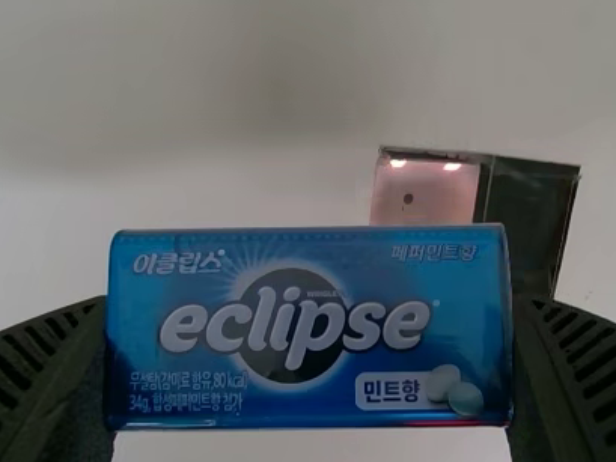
How wide is the small blue rectangular box at pixel x=347, y=325 from the gripper's point of view? Report lengths in inches. Answer: 1.4 inches.
Can you estimate how long the small blue rectangular box at pixel x=347, y=325 is? Report lengths in inches. Answer: 2.9 inches.
What's the depth of the small blue rectangular box at pixel x=347, y=325 in this frame? Report lengths in inches. Answer: 4.1 inches.
